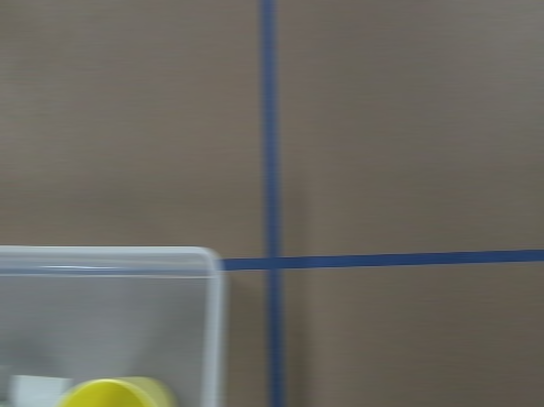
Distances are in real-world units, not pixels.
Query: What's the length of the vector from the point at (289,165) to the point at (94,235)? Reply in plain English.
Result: The straight-line distance between the point at (289,165) and the point at (94,235) is 184 mm.
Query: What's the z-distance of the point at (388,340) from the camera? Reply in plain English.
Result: Seen from the camera, the point at (388,340) lies at a depth of 433 mm.
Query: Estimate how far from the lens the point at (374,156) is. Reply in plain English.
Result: The point at (374,156) is at a depth of 463 mm.
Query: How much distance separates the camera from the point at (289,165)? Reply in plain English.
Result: Seen from the camera, the point at (289,165) lies at a depth of 465 mm.
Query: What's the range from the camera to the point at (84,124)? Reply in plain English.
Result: The point at (84,124) appears at a camera distance of 480 mm.
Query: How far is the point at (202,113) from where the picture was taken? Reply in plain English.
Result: The camera sees the point at (202,113) at a depth of 477 mm.
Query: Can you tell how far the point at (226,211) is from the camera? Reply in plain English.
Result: The distance from the camera to the point at (226,211) is 459 mm.
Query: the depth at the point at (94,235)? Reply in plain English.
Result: The camera is separated from the point at (94,235) by 460 mm.
